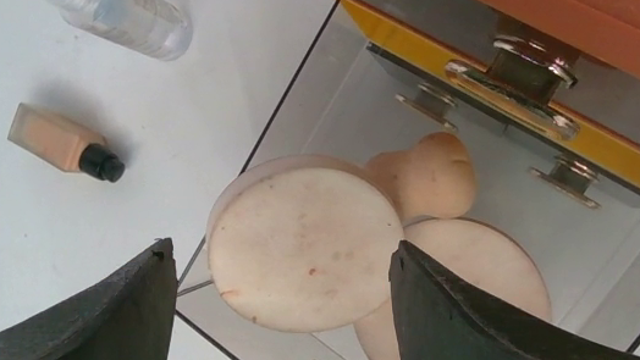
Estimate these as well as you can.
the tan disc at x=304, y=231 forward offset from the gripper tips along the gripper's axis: 1.8 in.
